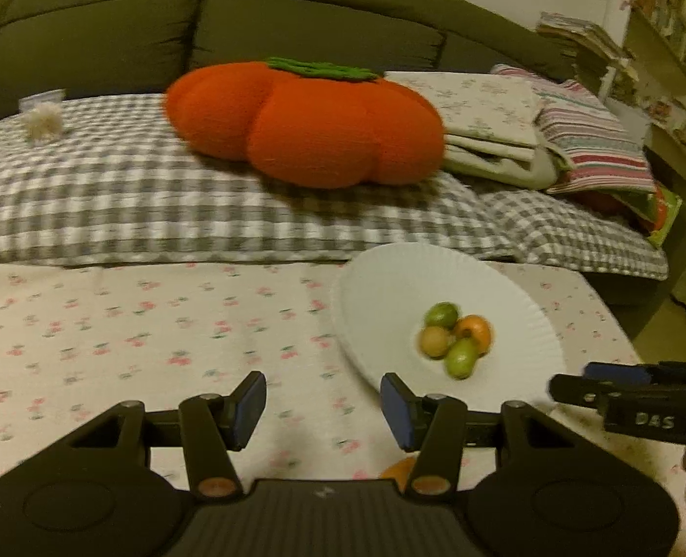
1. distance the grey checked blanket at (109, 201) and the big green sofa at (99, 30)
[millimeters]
613 mm
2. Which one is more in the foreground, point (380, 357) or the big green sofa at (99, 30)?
point (380, 357)
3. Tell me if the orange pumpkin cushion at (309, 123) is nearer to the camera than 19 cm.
no
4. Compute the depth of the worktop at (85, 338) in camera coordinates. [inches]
9.1 in
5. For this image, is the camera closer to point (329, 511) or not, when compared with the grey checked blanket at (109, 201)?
yes
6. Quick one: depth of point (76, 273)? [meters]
0.276 m
